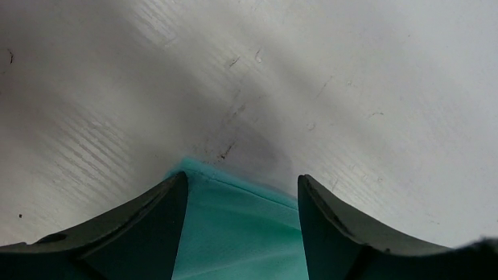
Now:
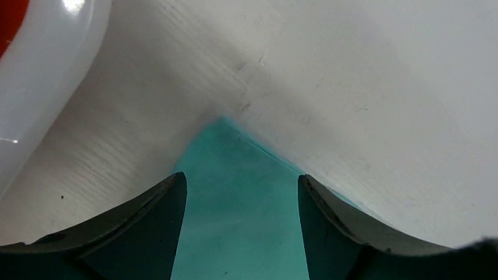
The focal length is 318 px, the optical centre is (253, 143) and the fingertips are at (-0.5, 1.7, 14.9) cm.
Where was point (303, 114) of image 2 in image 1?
[307, 119]
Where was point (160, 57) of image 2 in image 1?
[135, 51]
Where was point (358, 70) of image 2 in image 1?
[373, 67]
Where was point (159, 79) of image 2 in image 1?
[134, 77]
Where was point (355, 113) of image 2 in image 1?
[368, 118]
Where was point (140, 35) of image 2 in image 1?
[109, 22]
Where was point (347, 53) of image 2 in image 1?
[362, 47]
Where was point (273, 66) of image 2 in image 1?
[273, 61]
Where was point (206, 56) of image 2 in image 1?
[191, 50]
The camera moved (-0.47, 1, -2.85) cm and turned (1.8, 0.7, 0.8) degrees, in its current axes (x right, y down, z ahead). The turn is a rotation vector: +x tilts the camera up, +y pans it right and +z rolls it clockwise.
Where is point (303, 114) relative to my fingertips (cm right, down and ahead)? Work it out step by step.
Match in image 1: (307, 119)
Lens distortion: small
Without the rotation = (307, 119) rotated by (-1.8, -0.7, -0.8) degrees = (303, 128)
Shift in y = 128 - 114 = 14 px
Pixels from centre = 128 - 143 = -15 px
Depth = (focal length · move down - pixels from centre · move ahead) / shift = (318 · 1 - (-15) · (-2.85)) / 14 = (318 - 42.75) / 14 = 275.25 / 14 = 19.7 cm
Right of the camera = (x - centre x) · depth / focal length = (303 - 253) · 19.7 / 318 = 3.1 cm
Down from the camera = (y - centre y) · depth / focal length = (114 - 143) · 19.7 / 318 = -1.8 cm
From the fingertips = (right, down, depth) - fingertips = (3.1, -1.8, 19.7) - (-0.5, 1.7, 14.9) = (3.6, -3.5, 4.8) cm
If I closed now, would that point be between the fingertips? no
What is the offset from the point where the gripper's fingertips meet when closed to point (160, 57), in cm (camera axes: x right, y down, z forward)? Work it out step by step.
Match in image 1: (135, 51)
Lens distortion: small
Without the rotation = (135, 51) rotated by (-1.8, -0.7, -0.8) degrees = (130, 63)
Shift in x = 130 - 160 = -30 px
Pixels from centre = 130 - 253 = -123 px
Depth = (focal length · move right - pixels from centre · move ahead) / shift = (318 · (-0.47) - (-123) · (-2.85)) / (-30) = (-149.46 - 350.55) / (-30) = -500.01 / (-30) = 16.7 cm
Right of the camera = (x - centre x) · depth / focal length = (160 - 253) · 16.7 / 318 = -4.9 cm
Down from the camera = (y - centre y) · depth / focal length = (57 - 143) · 16.7 / 318 = -4.5 cm
From the fingertips = (right, down, depth) - fingertips = (-4.9, -4.5, 16.7) - (-0.5, 1.7, 14.9) = (-4.4, -6.2, 1.8) cm
If I closed now, would that point be between the fingertips? no
